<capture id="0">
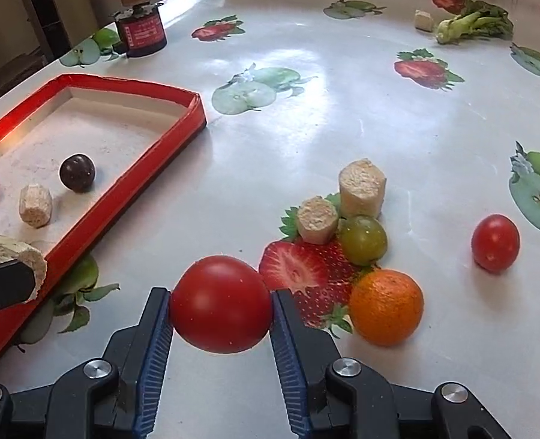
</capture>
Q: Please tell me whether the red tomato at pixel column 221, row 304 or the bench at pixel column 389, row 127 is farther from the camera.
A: the bench
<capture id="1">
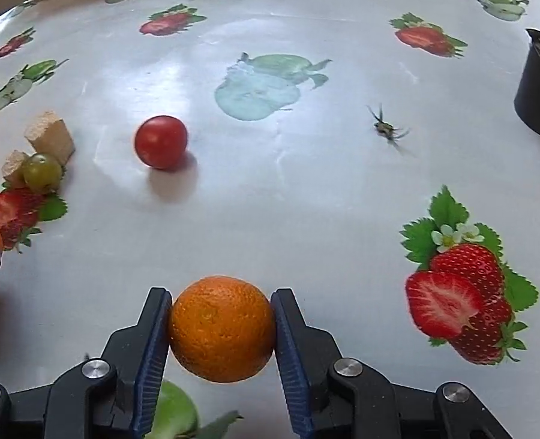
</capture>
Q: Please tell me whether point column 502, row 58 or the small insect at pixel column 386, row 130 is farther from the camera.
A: point column 502, row 58
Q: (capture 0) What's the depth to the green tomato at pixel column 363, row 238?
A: 18.9 centimeters
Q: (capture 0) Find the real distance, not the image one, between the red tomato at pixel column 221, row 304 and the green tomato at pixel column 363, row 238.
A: 10.6 centimeters
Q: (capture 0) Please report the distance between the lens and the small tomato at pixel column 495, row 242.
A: 17.7 centimeters
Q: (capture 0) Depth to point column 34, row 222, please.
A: 22.6 centimeters
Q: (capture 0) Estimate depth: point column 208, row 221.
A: 22.9 centimeters
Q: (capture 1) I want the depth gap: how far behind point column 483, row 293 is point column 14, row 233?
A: 3.5 centimeters
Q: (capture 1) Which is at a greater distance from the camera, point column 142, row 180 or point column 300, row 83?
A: point column 300, row 83
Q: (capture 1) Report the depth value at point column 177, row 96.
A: 25.5 centimeters
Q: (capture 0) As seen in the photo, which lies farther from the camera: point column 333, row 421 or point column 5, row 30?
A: point column 5, row 30
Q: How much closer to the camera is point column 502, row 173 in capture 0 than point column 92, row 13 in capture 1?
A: 17.2 centimeters
